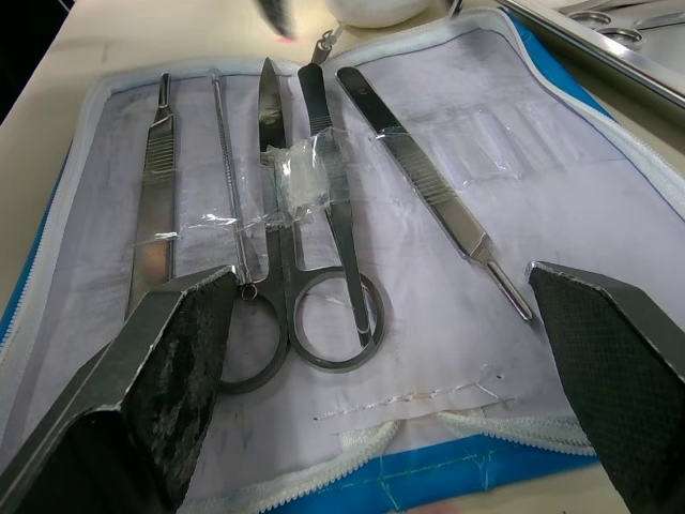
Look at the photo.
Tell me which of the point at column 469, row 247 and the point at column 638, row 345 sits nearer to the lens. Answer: The point at column 638, row 345.
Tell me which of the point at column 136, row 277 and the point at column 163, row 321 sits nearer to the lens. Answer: The point at column 163, row 321.
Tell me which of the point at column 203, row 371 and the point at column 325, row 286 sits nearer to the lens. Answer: The point at column 203, row 371.
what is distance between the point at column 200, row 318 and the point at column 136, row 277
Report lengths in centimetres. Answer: Around 3.5 centimetres.
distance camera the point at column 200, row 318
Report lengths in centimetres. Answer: Around 8.4 centimetres.
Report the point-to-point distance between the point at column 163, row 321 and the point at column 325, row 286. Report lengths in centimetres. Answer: Around 4.3 centimetres.
